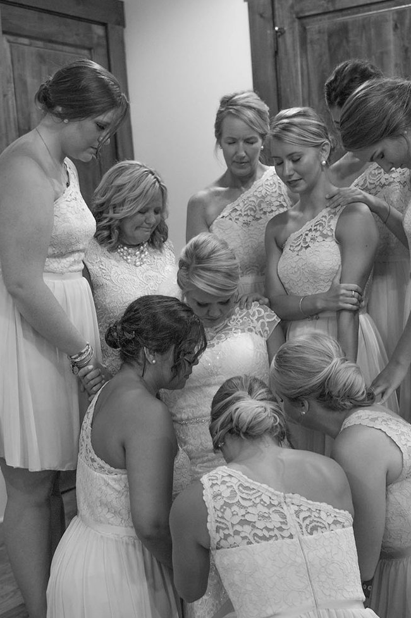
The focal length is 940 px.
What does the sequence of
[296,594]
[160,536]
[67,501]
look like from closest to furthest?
1. [296,594]
2. [160,536]
3. [67,501]

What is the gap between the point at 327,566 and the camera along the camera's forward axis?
174 cm

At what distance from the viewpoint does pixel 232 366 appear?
2454 millimetres

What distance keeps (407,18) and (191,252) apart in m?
2.34

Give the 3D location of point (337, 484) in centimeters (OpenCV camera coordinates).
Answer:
(26, 34, 181)

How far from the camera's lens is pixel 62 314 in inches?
100

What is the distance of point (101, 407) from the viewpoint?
7.37 feet

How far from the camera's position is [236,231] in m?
2.89

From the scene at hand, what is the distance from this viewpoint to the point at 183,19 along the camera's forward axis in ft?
16.1

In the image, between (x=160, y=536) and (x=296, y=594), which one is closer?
(x=296, y=594)

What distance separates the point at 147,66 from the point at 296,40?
900mm

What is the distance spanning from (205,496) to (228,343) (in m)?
0.77

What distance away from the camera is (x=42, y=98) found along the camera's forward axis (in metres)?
2.59

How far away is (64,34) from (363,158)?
2686mm

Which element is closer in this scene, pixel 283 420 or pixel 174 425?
pixel 283 420

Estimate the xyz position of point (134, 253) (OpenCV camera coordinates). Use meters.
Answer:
(-0.20, -0.16, 2.74)

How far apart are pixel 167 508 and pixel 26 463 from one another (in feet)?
2.01

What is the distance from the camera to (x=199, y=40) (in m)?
4.88

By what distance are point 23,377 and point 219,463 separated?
61 cm

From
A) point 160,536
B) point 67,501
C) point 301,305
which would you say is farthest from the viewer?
point 67,501

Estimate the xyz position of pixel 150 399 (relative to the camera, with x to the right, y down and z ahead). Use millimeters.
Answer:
(-127, 211, 2173)

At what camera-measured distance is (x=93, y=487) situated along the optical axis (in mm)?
2255

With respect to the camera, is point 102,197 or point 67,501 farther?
point 67,501
